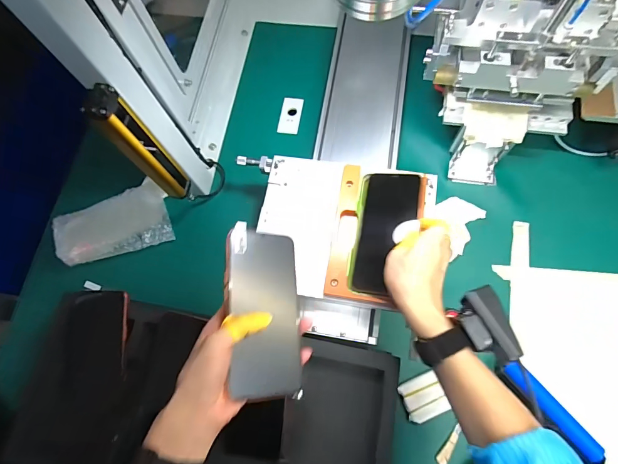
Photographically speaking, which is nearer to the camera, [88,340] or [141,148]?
[141,148]

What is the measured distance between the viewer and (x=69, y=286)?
23.28 inches

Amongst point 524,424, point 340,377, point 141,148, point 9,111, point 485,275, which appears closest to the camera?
point 524,424

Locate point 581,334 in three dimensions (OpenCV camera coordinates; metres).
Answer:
(0.465, 0.175, 0.613)

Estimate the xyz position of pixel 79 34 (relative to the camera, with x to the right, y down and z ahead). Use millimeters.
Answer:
(-205, -177, 321)

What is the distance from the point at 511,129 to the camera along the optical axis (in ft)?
1.72

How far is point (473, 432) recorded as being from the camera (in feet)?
1.02

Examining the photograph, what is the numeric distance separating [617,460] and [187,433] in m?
0.62

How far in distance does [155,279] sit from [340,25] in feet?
1.83

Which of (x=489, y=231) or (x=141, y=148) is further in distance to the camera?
(x=489, y=231)

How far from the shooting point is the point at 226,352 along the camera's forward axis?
0.32 meters

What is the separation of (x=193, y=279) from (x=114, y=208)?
183 mm

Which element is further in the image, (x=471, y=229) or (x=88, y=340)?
(x=471, y=229)

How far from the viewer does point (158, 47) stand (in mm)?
487

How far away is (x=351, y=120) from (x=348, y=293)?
284 millimetres

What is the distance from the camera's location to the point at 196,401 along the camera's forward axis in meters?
0.30

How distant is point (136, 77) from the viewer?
1.324 ft

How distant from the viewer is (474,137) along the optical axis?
53.6cm

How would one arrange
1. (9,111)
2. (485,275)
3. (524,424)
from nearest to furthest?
1. (524,424)
2. (485,275)
3. (9,111)

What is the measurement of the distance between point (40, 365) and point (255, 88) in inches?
22.37

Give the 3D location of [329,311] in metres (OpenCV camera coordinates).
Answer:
(0.028, 0.107, 0.487)

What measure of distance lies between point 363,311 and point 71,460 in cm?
42.4

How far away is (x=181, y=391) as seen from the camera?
11.94 inches
